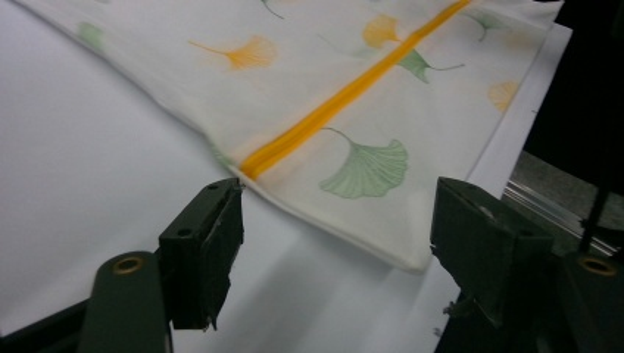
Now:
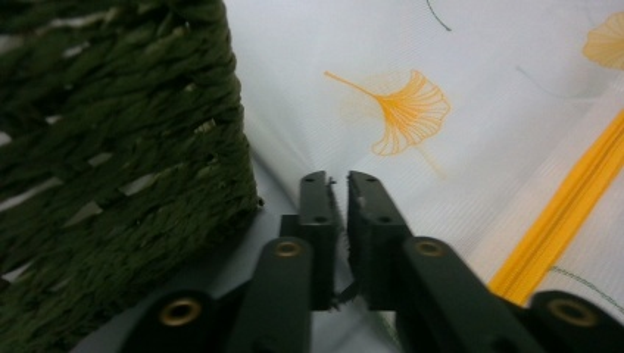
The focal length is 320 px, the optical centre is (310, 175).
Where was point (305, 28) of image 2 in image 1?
[53, 80]
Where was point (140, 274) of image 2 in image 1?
out of view
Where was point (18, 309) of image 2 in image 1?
out of view
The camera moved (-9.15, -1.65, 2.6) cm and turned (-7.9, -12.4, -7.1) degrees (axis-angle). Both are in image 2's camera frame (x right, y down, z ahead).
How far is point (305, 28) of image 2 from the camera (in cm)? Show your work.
In image 1: (53, 80)
Lens distortion: small
Corrected for the turn = (53, 80) rotated by (7.9, 12.4, 7.1) degrees = (156, 21)
Parallax in x = 156 - 305 = -149 px
Pixels from centre = 156 - 310 = -154 px
Depth = (focal length * move right - pixels from centre * move ahead) / parallax = (320 * (-9.15) - (-154) * 2.6) / (-149) = (-2928 - (-400.4)) / (-149) = -2527.6 / (-149) = 17.0 cm
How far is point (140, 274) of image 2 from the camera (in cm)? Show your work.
In image 1: out of view, so can't triangulate
Depth ≈ 8.9 cm
